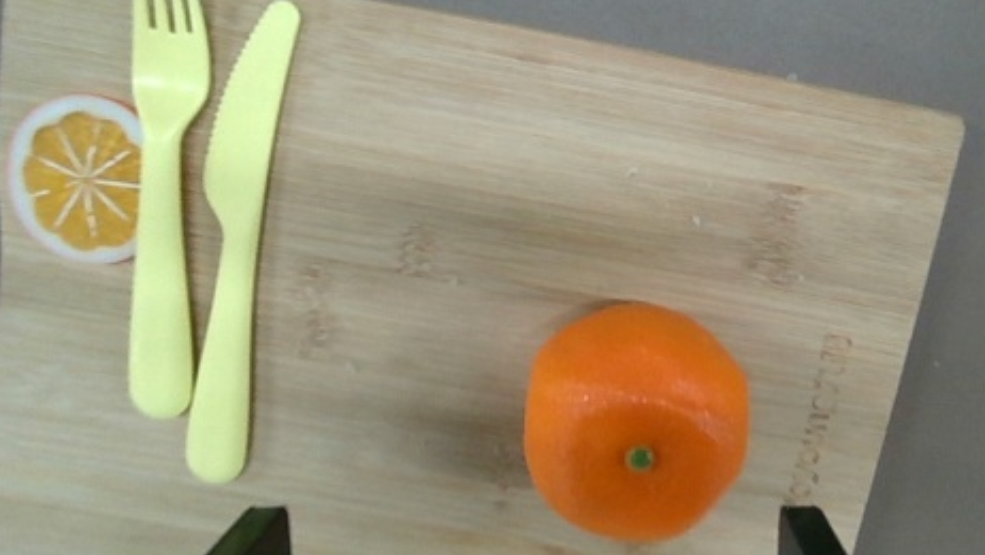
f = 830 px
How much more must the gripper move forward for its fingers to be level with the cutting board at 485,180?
Approximately 5.1 inches.
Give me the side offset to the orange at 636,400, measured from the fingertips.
Right by 1.0 inches.
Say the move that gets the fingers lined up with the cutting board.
Left by 1.0 inches, up by 2.4 inches.
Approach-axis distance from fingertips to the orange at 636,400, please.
Approximately 3.2 inches.
